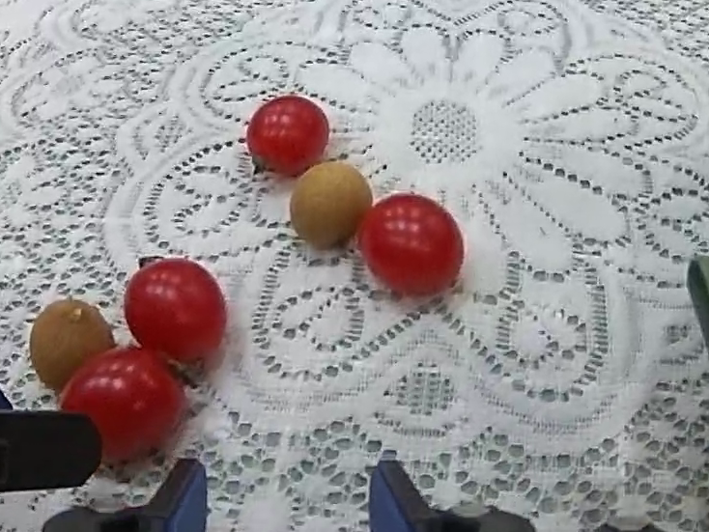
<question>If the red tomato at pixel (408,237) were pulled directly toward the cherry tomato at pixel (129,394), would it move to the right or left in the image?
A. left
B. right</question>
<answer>A</answer>
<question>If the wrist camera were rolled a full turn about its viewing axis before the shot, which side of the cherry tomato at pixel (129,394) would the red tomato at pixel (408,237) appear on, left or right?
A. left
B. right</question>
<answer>B</answer>
